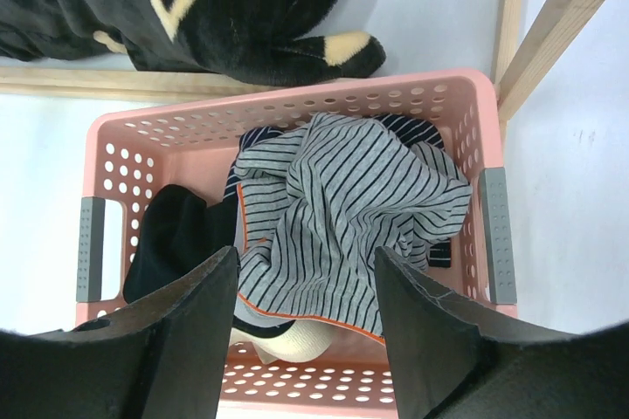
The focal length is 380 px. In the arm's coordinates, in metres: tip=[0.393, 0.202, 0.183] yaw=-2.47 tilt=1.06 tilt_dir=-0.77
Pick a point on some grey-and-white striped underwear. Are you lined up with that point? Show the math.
Grey-and-white striped underwear: at (345, 194)
Spot straight below the gripper: (335, 259)
Gap right in the image ≈ 0.009 m
Gap up in the image ≈ 0.035 m
Image right, in the arm's axes = (cos(yaw), sin(yaw)) = (cos(-2.47), sin(-2.47)) = (-0.783, -0.622)
Image up, in the arm's axes = (-sin(yaw), cos(yaw)) = (0.622, -0.783)
Move = gap right × image right + gap up × image up = 0.009 × (-0.783, -0.622) + 0.035 × (0.622, -0.783) = (0.015, -0.033) m
Goal = tip + move = (0.393, 0.202) + (0.015, -0.033) = (0.408, 0.169) m
Length of the move = √(0.015² + (-0.033)²) = 0.036 m
Lined up (within 0.02 m)? 0.036 ≥ 0.02, so no
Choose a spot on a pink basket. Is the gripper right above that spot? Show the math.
Pink basket: at (168, 144)
Spot straight below the gripper: (335, 259)
Gap right in the image ≈ -0.165 m
Gap up in the image ≈ 0.108 m
Image right, in the arm's axes = (cos(yaw), sin(yaw)) = (cos(-2.47), sin(-2.47)) = (-0.783, -0.622)
Image up, in the arm's axes = (-sin(yaw), cos(yaw)) = (0.622, -0.783)
Move = gap right × image right + gap up × image up = -0.165 × (-0.783, -0.622) + 0.108 × (0.622, -0.783) = (0.196, 0.018) m
Goal = tip + move = (0.393, 0.202) + (0.196, 0.018) = (0.589, 0.220) m
Length of the move = √(0.196² + 0.018²) = 0.197 m
Lined up (within 0.02 m)? 0.197 ≥ 0.02, so no
